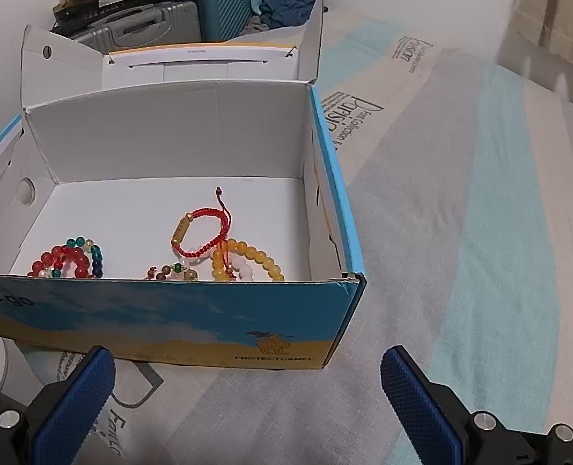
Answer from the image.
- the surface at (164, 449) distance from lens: 19.2 cm.
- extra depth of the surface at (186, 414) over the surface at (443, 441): 14.3 cm.
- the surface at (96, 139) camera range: 32.8 cm.
